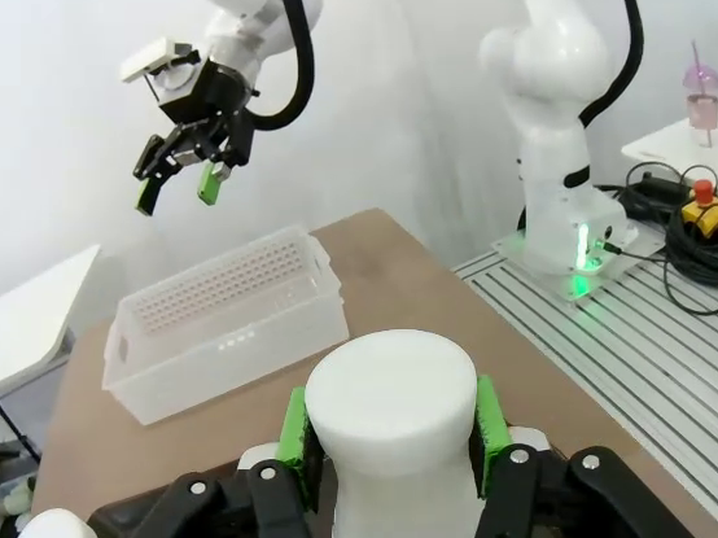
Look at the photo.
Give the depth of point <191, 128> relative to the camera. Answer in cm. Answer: 48.4 cm.
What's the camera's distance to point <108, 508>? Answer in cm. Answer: 34.9 cm.
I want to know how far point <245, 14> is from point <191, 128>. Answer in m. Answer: 0.151 m.
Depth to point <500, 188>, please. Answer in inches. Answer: 64.4 in.
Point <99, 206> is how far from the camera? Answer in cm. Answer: 126.1 cm.
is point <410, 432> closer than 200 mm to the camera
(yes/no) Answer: Yes.
